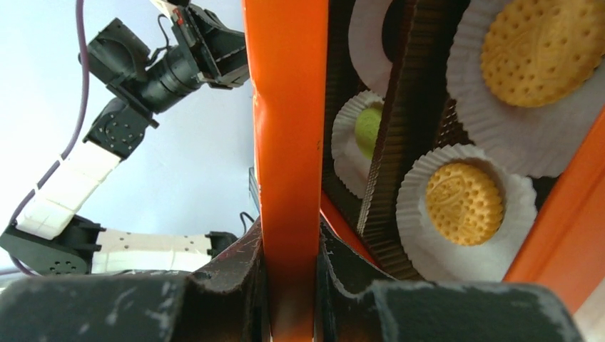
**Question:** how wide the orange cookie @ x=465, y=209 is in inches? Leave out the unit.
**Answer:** 1.8

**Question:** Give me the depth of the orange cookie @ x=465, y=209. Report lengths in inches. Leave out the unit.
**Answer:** 7.1

